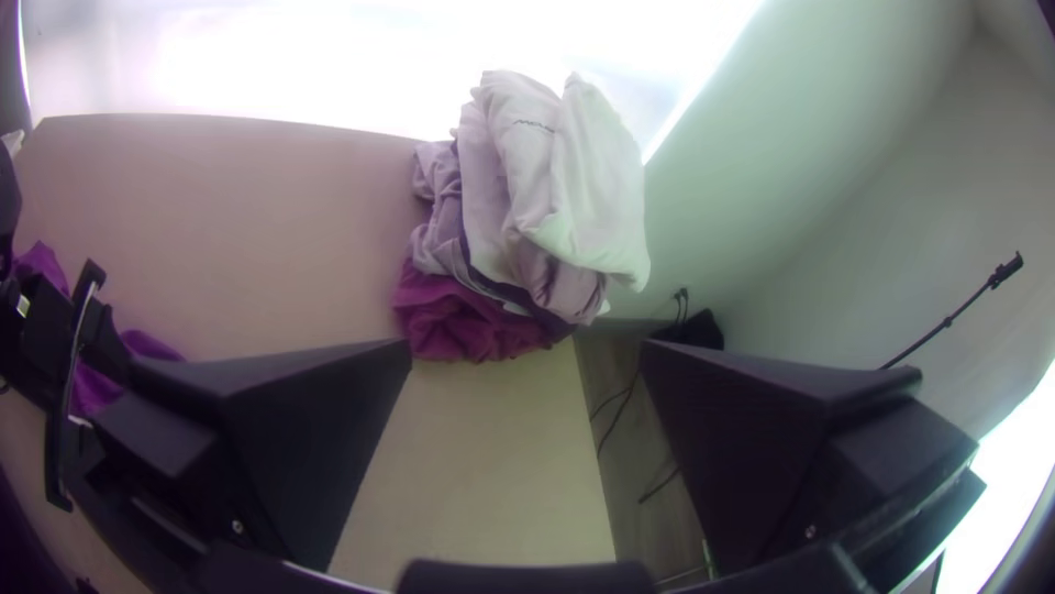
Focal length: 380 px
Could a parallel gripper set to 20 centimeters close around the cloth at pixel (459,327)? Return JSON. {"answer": true}
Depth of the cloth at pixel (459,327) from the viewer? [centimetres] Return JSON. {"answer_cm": 38.2}
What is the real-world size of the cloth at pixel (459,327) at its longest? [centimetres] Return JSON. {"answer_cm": 14.7}
